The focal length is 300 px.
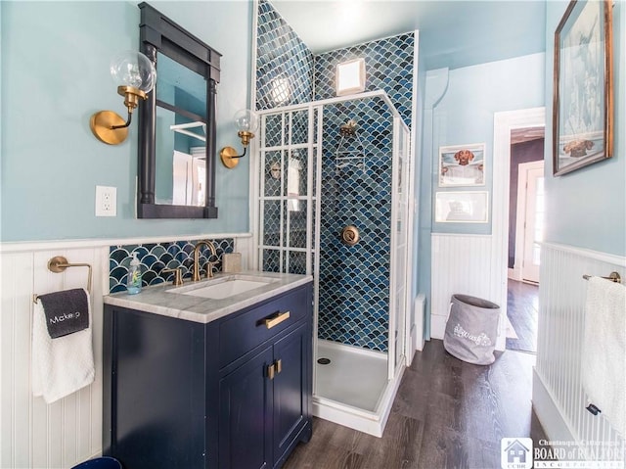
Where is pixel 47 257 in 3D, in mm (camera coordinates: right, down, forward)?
(-917, 78, 1022)

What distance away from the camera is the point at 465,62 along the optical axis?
293 cm

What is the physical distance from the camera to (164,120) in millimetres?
1398

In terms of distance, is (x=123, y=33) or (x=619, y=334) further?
(x=123, y=33)

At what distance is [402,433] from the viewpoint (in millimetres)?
1680

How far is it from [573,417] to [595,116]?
136 cm

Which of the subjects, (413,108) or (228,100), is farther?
(413,108)

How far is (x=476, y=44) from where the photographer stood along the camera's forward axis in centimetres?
262

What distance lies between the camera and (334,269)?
8.91ft

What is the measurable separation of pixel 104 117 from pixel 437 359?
2.88 metres

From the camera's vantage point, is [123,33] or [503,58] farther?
[503,58]

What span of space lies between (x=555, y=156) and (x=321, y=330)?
2202 millimetres

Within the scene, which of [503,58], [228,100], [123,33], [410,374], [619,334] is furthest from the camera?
[503,58]

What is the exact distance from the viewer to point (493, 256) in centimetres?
294

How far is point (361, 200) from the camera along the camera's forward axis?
259 centimetres

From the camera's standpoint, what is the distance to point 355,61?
7.03 feet

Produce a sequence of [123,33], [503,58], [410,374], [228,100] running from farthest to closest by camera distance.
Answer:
[503,58] → [410,374] → [228,100] → [123,33]

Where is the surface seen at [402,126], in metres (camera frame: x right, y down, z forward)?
(0.65, -0.78, 2.14)

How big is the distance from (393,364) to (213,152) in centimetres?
182

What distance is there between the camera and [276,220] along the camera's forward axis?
201 centimetres

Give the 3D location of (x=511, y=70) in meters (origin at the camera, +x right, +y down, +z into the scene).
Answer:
(1.93, -1.60, 2.88)

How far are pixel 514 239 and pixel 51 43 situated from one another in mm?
6785

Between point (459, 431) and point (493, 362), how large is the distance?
1.13 m
